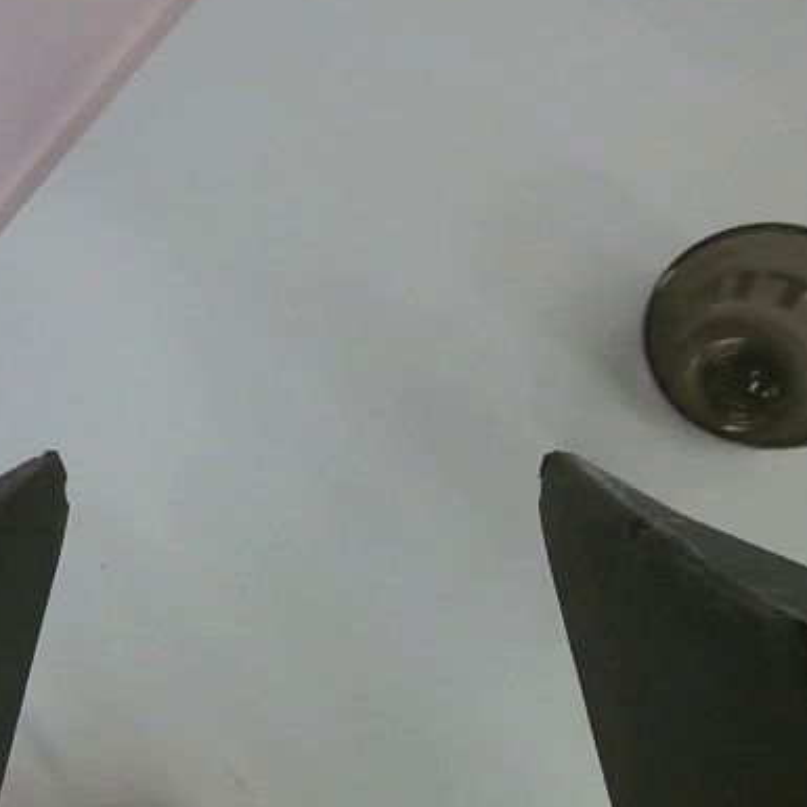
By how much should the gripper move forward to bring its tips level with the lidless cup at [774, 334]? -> Something like 17.7 cm.
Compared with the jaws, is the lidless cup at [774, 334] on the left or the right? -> I'm going with right.
